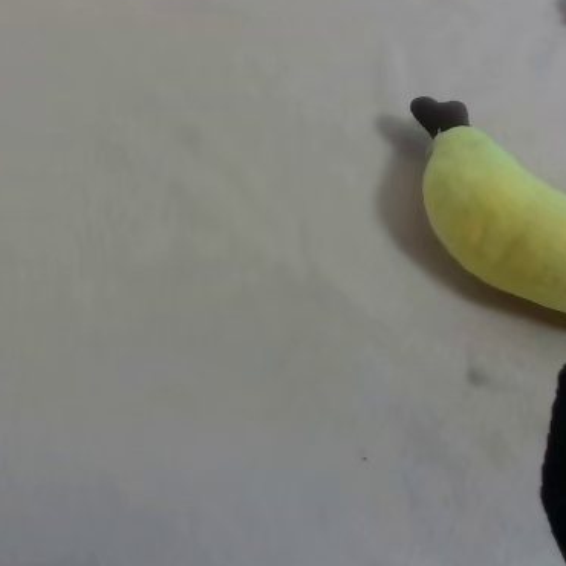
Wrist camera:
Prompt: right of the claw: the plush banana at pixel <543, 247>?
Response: Yes.

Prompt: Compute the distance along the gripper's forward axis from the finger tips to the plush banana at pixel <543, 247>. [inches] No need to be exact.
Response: 10 in.

